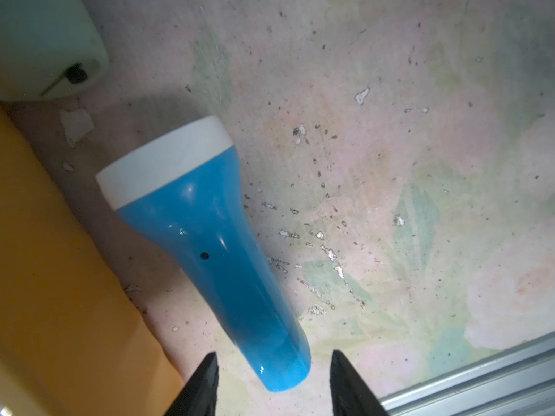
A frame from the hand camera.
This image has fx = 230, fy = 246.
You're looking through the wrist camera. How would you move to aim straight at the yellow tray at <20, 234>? Left by 8 centimeters; up by 5 centimeters.
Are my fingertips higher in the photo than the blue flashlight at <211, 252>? No.
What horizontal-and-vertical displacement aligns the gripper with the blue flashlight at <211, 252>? Left by 2 centimeters; up by 4 centimeters.
